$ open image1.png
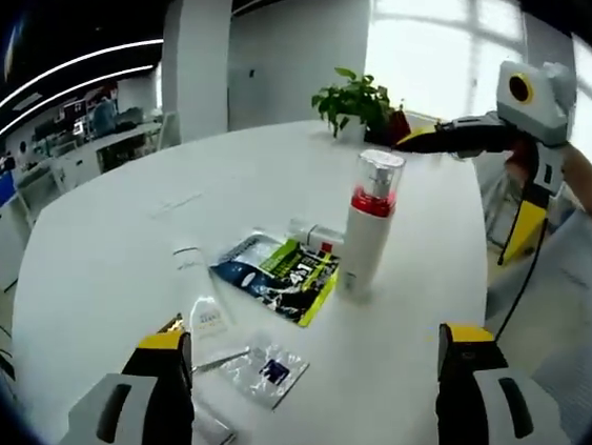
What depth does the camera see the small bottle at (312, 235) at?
312 millimetres.
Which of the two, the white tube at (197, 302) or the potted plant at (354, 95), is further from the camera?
The potted plant.
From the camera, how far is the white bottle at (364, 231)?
198 millimetres.
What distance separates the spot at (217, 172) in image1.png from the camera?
589 millimetres.
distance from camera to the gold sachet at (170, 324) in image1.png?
206 millimetres.
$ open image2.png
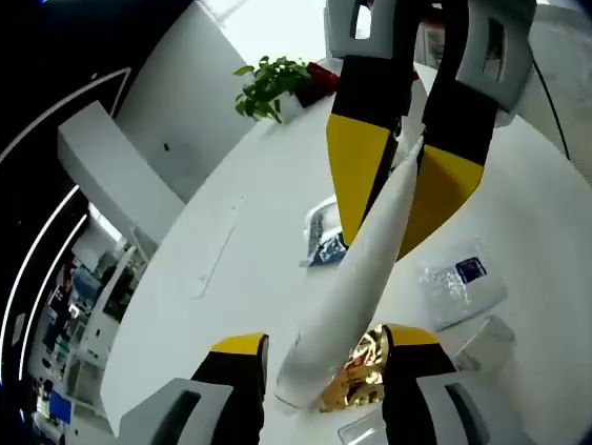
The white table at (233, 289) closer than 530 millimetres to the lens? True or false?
True.
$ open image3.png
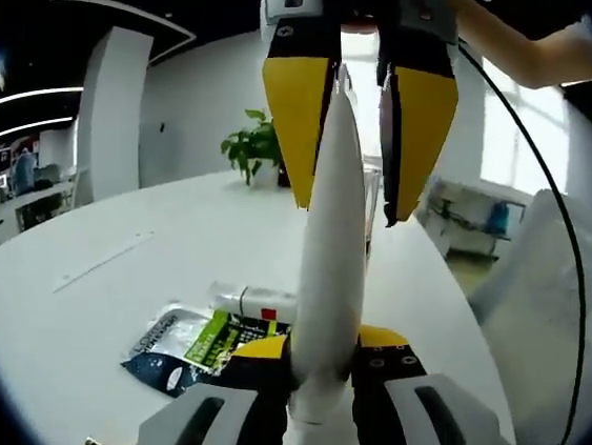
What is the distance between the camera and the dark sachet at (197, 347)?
168 millimetres.
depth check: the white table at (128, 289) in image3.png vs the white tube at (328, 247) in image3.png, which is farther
The white table.
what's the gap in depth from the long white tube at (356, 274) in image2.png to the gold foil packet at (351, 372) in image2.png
75 millimetres.
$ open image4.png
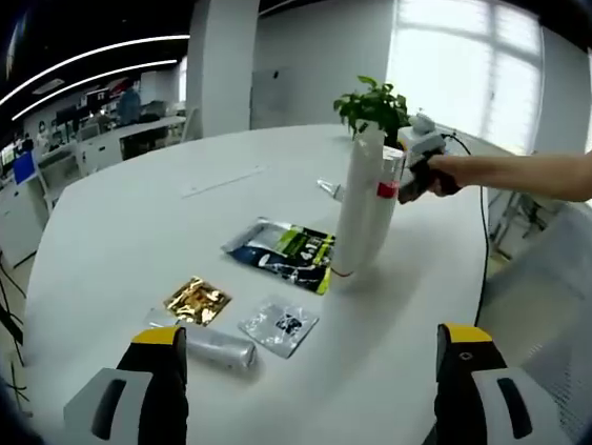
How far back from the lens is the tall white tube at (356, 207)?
197 millimetres.
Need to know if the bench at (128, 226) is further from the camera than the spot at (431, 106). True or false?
False.
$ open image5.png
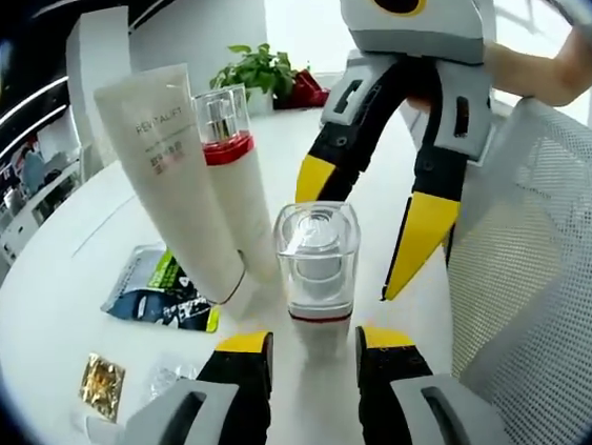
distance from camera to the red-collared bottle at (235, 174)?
139 millimetres.
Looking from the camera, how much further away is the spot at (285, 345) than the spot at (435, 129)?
75 millimetres.
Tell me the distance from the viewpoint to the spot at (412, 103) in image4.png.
1895 millimetres.
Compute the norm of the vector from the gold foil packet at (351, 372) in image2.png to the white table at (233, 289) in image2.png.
212 millimetres.
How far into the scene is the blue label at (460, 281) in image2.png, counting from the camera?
133 millimetres.
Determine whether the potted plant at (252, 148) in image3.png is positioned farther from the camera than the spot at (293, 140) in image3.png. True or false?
True.
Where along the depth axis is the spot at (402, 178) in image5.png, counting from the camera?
337 millimetres.
